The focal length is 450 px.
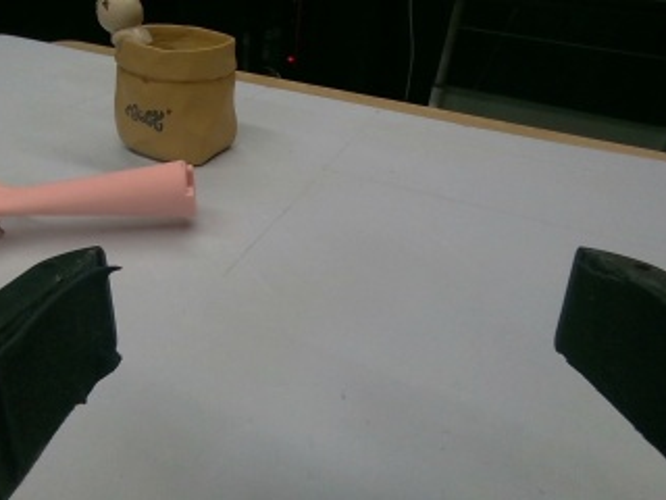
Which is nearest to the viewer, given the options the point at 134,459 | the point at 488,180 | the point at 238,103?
the point at 134,459

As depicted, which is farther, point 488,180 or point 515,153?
point 515,153

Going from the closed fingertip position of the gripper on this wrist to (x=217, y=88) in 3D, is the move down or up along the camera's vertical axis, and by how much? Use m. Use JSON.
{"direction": "up", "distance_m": 0.111}

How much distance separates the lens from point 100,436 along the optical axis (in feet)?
0.470

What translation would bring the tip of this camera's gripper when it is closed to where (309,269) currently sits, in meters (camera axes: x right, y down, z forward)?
(-0.012, 0.003, 0.114)

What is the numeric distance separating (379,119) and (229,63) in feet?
0.538

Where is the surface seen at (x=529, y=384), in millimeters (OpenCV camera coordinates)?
(77, 53, 184)

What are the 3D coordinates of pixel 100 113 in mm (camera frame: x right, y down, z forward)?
(-198, -116, 369)

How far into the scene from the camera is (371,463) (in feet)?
0.488

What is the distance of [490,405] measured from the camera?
17.3cm

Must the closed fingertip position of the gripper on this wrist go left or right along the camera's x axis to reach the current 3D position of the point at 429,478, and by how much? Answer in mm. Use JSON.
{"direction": "right", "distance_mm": 31}

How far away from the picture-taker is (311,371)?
6.90 inches

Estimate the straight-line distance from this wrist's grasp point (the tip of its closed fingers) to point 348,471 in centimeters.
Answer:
7.3

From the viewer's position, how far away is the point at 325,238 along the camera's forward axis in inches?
9.83

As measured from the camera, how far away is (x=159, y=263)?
218 mm

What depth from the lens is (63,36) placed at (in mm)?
1330

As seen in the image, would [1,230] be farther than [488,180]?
No

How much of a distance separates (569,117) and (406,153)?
1.465 m

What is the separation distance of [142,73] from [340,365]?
0.708 ft

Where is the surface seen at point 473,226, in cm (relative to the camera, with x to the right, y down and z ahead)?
(8.3, -1.4, 27.6)

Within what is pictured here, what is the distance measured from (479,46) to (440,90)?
183 mm

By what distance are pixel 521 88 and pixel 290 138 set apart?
1.478 m

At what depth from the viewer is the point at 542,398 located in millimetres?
179

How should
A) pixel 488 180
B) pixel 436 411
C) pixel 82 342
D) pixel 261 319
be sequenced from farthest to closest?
pixel 488 180
pixel 261 319
pixel 436 411
pixel 82 342

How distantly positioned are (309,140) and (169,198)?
0.161 meters

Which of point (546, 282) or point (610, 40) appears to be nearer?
point (546, 282)

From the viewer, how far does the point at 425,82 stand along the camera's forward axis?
5.487 feet
